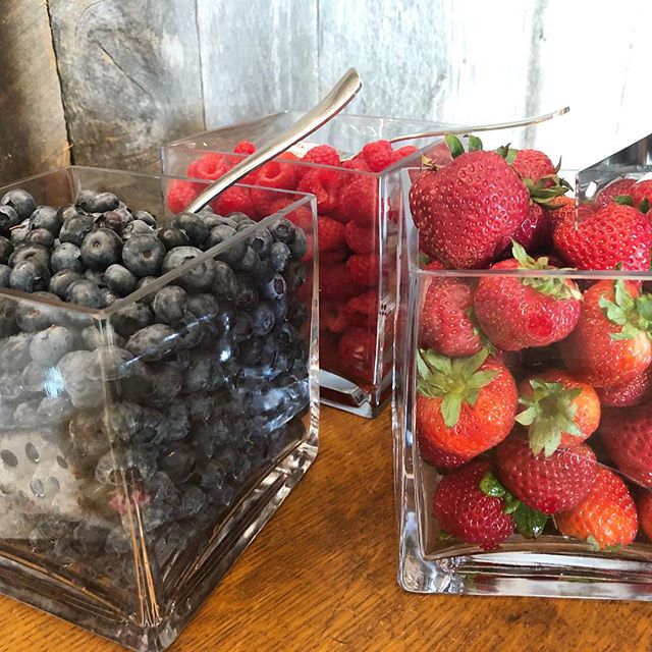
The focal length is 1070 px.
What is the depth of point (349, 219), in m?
0.497
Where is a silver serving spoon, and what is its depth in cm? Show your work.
Location: (286, 138)
Edges: (191, 211), (360, 80)
Span in pixels = sqrt((360 - 191)**2 + (211 - 80)**2) = 214 px
Real span ~ 9.4 cm
Distance = focal length * real span / span in pixels = 1070 * 9.4 / 214 = 47.0 cm
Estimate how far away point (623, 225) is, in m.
0.386
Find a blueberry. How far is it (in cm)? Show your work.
Location: (153, 342)
Edges: (126, 348), (177, 335)
Span in pixels = sqrt((177 - 126)**2 + (348 - 335)**2) = 53 px
Real span ~ 1.8 cm
Distance = focal length * real span / span in pixels = 1070 * 1.8 / 53 = 36.3 cm
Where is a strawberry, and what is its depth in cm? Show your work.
Location: (468, 208)
Edges: (426, 253), (509, 166)
Span in pixels = sqrt((509 - 426)**2 + (253 - 166)**2) = 120 px
Real span ~ 4.4 cm
Distance = focal length * real span / span in pixels = 1070 * 4.4 / 120 = 39.2 cm
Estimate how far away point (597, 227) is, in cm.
38.8
